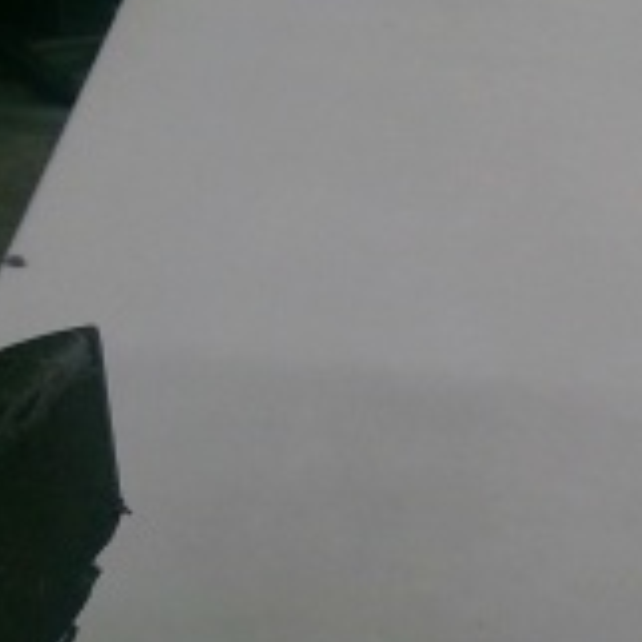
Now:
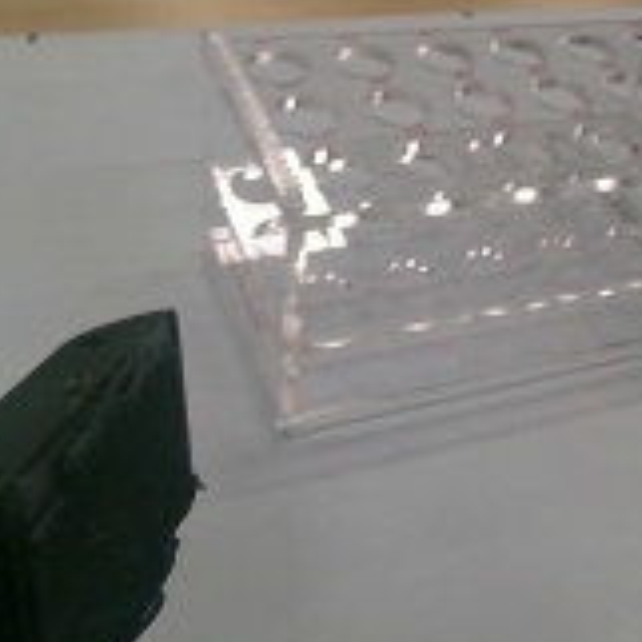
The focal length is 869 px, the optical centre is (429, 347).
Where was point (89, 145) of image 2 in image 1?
out of view
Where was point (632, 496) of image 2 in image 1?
out of view
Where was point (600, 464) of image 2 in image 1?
out of view
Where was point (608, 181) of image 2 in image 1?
out of view
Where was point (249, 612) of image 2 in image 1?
out of view
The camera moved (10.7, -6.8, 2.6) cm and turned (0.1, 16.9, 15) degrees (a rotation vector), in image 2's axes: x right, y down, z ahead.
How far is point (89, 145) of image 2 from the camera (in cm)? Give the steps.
Same point in image 1: out of view, so can't triangulate
Estimated depth ≈ 30.5 cm
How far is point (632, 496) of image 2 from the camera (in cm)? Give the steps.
Same point in image 1: out of view, so can't triangulate
Estimated depth ≈ 23.1 cm
